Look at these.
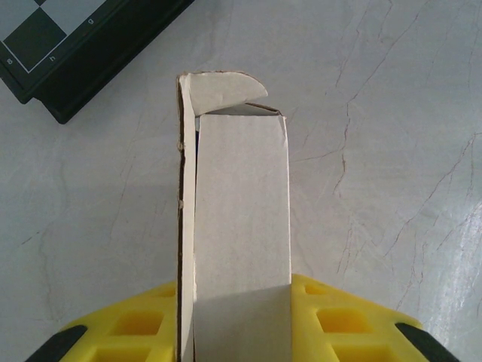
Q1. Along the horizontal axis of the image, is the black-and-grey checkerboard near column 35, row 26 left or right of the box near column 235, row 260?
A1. left

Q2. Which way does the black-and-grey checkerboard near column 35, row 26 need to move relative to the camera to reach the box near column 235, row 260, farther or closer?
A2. closer

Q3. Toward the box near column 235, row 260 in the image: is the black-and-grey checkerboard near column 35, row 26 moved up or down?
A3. down

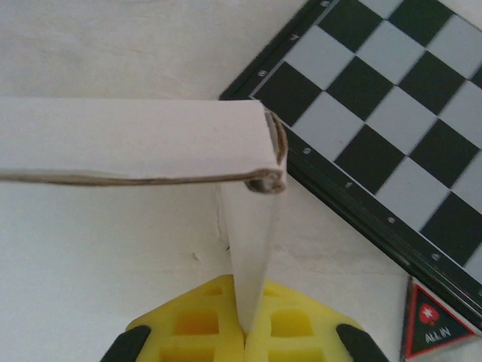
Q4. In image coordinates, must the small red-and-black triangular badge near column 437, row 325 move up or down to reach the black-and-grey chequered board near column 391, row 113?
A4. up

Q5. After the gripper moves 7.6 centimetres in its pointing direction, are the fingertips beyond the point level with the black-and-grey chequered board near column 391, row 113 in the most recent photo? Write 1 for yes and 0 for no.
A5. 0

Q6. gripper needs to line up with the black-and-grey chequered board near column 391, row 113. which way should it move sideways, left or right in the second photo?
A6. right

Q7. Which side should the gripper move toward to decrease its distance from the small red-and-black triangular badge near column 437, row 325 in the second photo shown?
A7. right

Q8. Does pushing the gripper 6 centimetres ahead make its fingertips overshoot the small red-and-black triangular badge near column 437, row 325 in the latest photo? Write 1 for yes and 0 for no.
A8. 0

